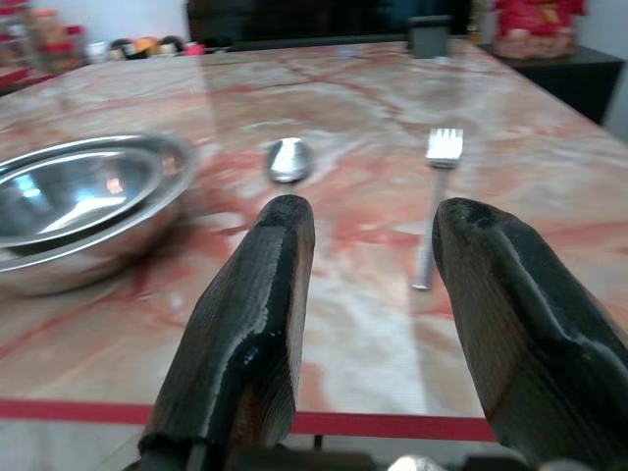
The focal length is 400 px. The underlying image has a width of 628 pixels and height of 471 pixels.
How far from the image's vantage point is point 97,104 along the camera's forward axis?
1.900 ft

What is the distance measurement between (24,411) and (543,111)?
48.9 cm

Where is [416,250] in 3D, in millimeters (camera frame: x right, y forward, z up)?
(61, 233, -11)

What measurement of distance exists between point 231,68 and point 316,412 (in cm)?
70.2

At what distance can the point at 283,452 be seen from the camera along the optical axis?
0.05 metres

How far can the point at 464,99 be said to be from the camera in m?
0.47

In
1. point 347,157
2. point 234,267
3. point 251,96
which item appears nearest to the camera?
point 234,267

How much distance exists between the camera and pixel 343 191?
299 millimetres

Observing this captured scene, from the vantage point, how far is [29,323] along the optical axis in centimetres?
20.8

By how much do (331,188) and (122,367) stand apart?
0.612 ft

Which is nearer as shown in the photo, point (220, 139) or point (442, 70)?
point (220, 139)

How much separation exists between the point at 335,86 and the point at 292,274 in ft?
1.76

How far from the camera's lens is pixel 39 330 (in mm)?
204

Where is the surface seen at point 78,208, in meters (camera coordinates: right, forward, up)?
(-0.163, 0.272, 0.016)

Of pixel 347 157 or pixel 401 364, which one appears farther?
pixel 347 157

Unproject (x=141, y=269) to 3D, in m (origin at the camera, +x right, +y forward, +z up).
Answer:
(-0.104, 0.239, -0.023)

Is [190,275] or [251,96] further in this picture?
[251,96]

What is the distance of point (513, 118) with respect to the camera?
405mm

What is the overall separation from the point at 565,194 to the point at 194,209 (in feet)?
0.87

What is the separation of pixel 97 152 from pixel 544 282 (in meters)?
0.30

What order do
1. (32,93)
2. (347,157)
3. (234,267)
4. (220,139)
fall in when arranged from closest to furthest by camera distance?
(234,267) < (347,157) < (220,139) < (32,93)

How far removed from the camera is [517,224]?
0.07 m

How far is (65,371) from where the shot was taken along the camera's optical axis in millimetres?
181
